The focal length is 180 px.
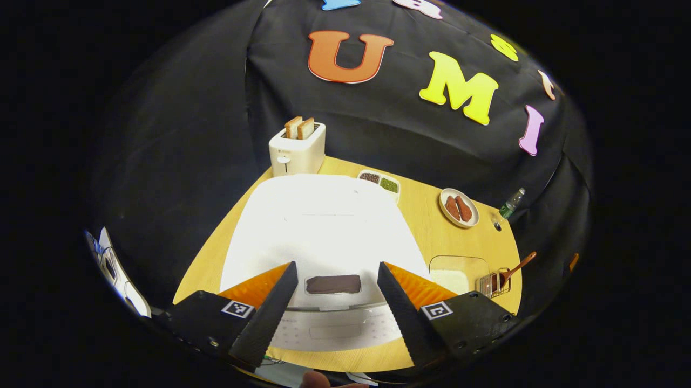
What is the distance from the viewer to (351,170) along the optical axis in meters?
0.610

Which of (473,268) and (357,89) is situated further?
(357,89)

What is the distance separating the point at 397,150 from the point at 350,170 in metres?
0.227

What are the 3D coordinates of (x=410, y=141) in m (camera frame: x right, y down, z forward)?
(0.263, -0.250, 0.626)

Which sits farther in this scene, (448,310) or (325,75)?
(325,75)

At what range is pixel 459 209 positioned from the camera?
1.696 ft

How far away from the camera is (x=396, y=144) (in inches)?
25.42

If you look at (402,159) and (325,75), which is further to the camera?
(402,159)

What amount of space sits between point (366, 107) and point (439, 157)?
383mm

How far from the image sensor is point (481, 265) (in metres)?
0.358

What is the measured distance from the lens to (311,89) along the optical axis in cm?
53.0

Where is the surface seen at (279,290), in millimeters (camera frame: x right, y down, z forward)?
(-49, 81, 104)

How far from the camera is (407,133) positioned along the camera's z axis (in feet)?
1.991

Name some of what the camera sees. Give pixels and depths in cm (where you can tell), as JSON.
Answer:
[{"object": "rice tray", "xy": [459, 269], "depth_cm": 34.9}, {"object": "closed cooker", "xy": [324, 237]}, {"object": "spoon", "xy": [516, 266]}, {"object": "holder", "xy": [488, 283]}]

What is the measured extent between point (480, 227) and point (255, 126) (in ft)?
3.355

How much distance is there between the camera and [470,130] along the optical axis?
1.719ft

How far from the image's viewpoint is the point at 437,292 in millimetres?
90

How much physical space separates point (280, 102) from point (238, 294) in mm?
732
